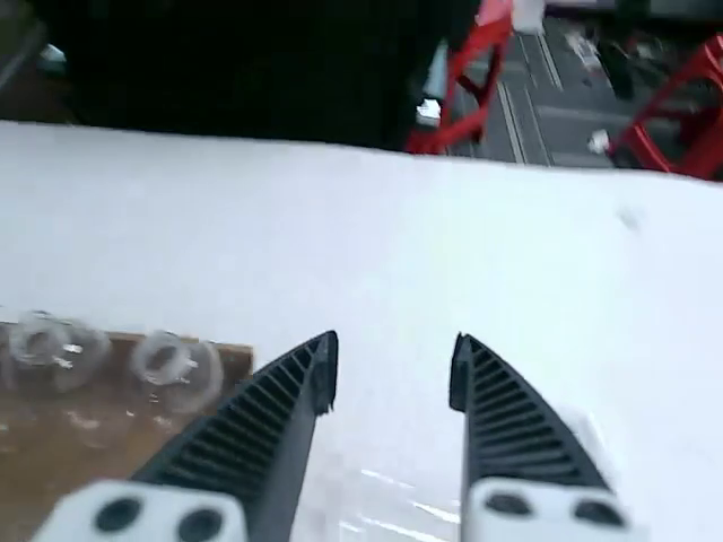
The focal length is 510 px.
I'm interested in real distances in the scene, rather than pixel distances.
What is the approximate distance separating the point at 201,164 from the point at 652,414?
1.327 ft

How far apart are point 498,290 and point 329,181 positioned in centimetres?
17.4

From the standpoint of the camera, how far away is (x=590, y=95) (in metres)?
1.820

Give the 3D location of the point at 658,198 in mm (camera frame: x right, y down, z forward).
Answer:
(278, -71, 493)

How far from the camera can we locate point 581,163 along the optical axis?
5.258ft

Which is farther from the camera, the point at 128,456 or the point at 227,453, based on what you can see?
the point at 128,456

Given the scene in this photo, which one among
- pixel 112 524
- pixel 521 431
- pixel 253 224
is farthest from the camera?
pixel 253 224

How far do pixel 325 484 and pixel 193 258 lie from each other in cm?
19.2

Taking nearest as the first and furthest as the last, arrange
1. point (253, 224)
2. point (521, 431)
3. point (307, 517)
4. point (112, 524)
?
1. point (112, 524)
2. point (521, 431)
3. point (307, 517)
4. point (253, 224)

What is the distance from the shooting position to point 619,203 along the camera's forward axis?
1.581 feet

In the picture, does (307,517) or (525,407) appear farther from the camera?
(307,517)

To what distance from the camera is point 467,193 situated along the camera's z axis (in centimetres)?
46.4

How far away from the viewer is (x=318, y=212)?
0.428 meters

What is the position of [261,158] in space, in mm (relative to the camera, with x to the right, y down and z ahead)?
(-97, -101, 456)

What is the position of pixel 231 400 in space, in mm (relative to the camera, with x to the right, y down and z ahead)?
(-28, 26, 103)

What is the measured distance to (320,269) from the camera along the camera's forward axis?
394mm

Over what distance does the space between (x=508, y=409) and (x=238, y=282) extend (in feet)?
0.996

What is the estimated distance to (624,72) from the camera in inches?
75.22

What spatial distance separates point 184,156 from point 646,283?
41.1cm

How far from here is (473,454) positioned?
0.293 ft

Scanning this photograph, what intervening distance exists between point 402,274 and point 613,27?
2028mm

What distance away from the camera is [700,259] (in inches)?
18.06
